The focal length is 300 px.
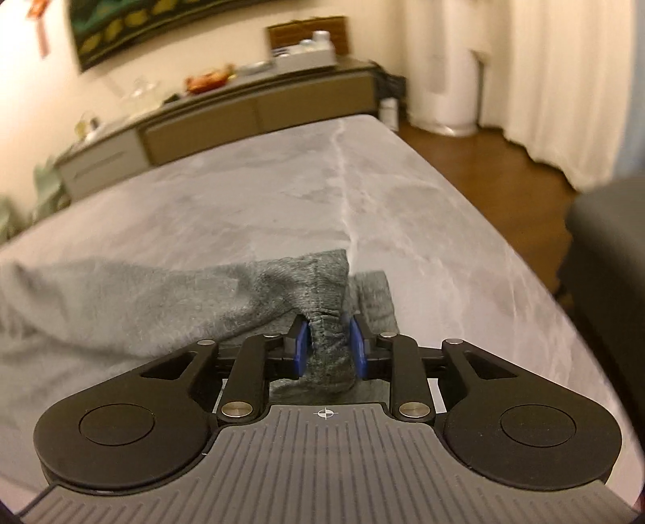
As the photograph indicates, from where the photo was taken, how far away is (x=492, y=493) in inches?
1.37

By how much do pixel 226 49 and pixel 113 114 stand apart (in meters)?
0.709

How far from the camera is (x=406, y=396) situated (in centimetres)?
6.3

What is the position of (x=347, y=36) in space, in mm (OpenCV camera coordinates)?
(86, -1088, 1165)

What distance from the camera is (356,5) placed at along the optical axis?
3.553ft

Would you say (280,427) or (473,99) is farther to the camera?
(473,99)

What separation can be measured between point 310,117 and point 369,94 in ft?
0.858

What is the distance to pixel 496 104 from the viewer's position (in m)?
1.144

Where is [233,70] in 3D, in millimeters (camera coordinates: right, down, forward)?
(-471, -928, 1203)

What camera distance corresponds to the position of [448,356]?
0.080 m

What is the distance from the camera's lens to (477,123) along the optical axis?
1.292 meters

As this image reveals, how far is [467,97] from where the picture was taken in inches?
44.60

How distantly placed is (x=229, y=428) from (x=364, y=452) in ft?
0.090

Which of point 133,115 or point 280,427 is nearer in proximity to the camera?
point 280,427

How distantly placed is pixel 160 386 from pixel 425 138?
4.963ft

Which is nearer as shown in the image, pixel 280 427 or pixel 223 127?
pixel 280 427

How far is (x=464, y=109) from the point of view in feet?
3.873

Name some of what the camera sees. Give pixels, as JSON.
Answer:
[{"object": "dark chair", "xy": [608, 250]}, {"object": "table", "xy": [403, 201]}]
